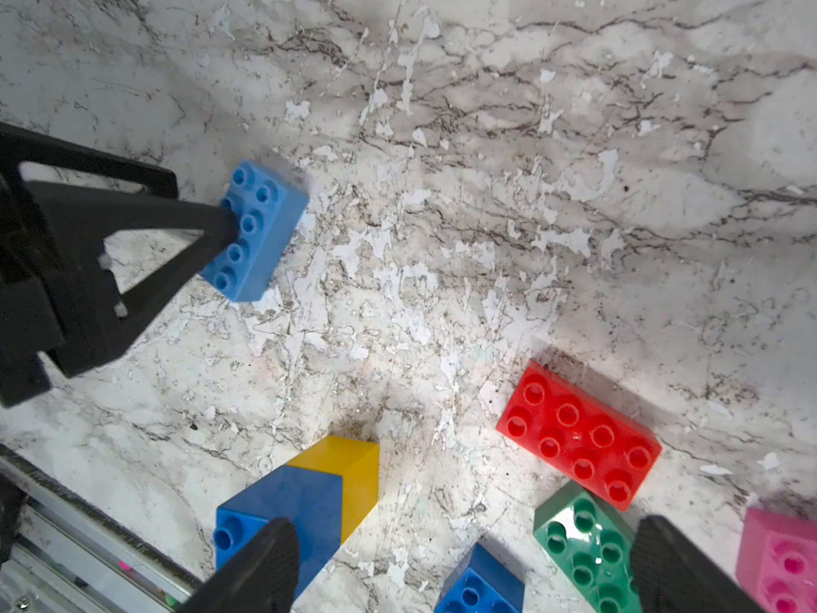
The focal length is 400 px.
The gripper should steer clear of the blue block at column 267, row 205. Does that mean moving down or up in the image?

Down

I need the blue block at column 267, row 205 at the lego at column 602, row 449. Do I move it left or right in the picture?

Right

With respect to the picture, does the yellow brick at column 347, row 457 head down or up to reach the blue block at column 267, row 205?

Up

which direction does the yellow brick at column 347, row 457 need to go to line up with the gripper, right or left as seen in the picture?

Right

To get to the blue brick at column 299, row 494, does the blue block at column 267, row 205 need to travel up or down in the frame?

Down

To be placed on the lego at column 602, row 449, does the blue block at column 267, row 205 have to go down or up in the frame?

Down

